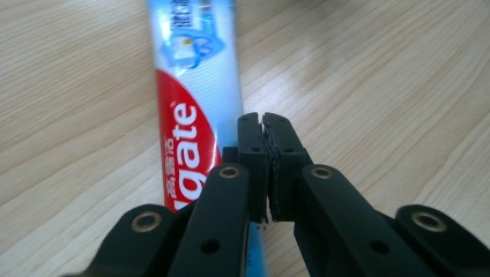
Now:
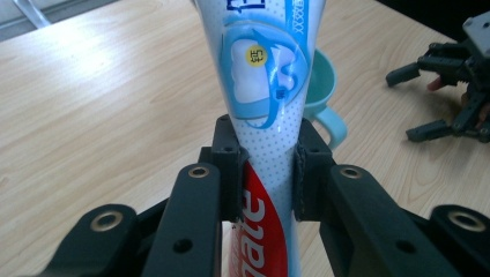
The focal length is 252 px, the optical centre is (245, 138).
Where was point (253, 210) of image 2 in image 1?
moved
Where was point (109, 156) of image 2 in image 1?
out of view
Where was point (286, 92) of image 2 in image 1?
moved
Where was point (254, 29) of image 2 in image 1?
moved
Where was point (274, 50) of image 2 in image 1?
moved
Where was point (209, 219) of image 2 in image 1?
on the gripper
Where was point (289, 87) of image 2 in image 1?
moved
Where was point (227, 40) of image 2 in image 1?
moved
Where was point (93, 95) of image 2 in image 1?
out of view
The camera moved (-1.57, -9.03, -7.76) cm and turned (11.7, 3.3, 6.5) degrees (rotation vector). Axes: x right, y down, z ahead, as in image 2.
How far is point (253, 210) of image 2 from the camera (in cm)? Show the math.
Same point in image 1: it moved, so can't triangulate
Depth by eye ~ 8.8 cm
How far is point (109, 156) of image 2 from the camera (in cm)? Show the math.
Same point in image 1: out of view, so can't triangulate
Depth by eye ~ 25.8 cm
